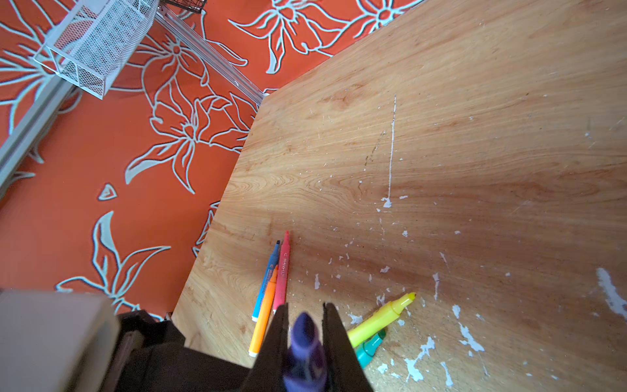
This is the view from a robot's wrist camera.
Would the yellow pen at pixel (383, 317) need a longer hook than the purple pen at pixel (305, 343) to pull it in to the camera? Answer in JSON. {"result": "yes"}
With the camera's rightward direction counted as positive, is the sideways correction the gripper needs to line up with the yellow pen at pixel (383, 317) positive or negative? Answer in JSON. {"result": "positive"}
